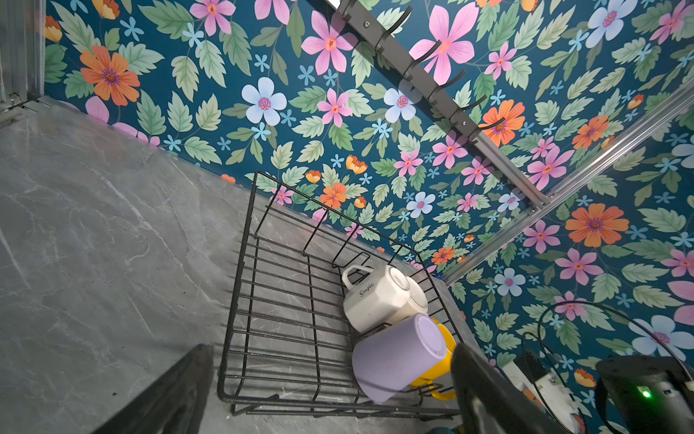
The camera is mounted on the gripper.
**Camera-to-surface at (376,420) range?**
38 cm

**please estimate depth for the surface at (339,162)**
61 cm

**If I'm looking through this camera, how far away is the surface at (585,73)?**
54 cm

**For this image, determine the depth of the surface at (270,90).**
49 cm

**What distance separates the surface at (597,204) from the camera?**
68 cm

**I want to know how far the surface at (115,50) is from the surface at (597,204).**
117 cm

**Report the point-to-point distance between the surface at (232,206) and the surface at (270,90).**
23 cm

